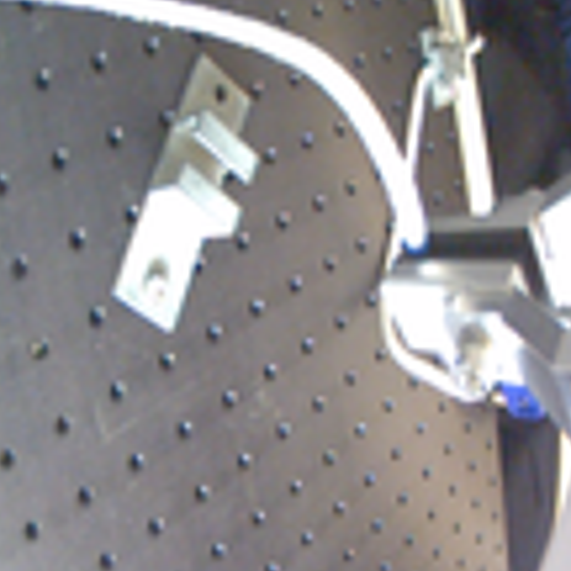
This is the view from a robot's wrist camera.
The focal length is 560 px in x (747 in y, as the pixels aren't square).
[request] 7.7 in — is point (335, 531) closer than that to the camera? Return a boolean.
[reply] False
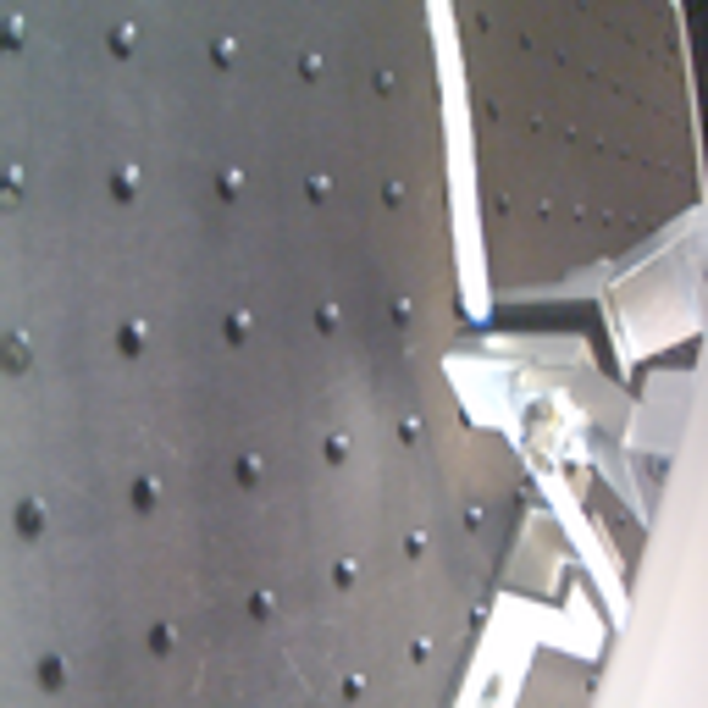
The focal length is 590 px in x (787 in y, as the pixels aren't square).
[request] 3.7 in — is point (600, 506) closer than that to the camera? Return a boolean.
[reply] False
